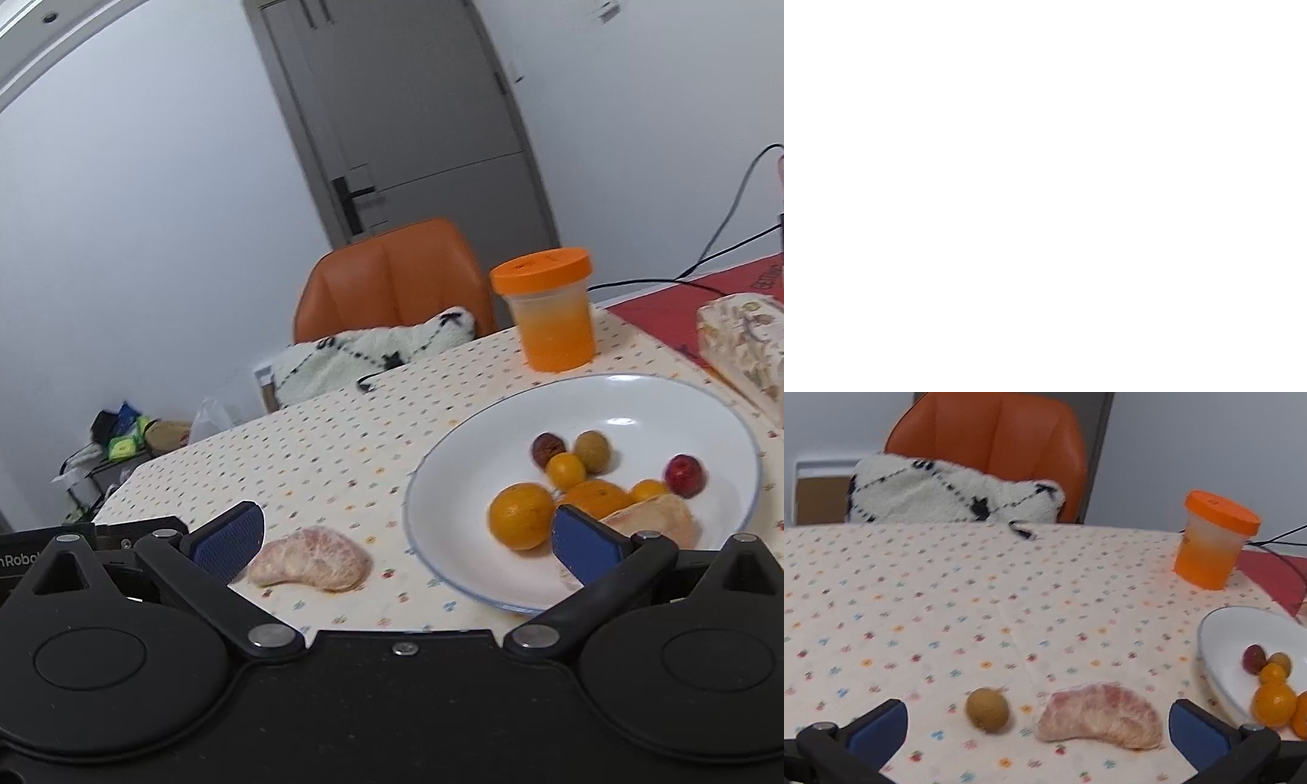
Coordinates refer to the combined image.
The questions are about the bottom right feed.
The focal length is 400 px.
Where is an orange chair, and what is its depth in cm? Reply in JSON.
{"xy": [990, 449], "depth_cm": 88.8}
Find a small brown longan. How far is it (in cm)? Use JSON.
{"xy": [987, 711], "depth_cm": 22.5}
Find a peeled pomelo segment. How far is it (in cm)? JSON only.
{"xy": [1101, 724], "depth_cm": 24.4}
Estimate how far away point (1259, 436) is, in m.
0.95
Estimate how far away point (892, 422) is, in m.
1.38
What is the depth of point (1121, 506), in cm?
163.8
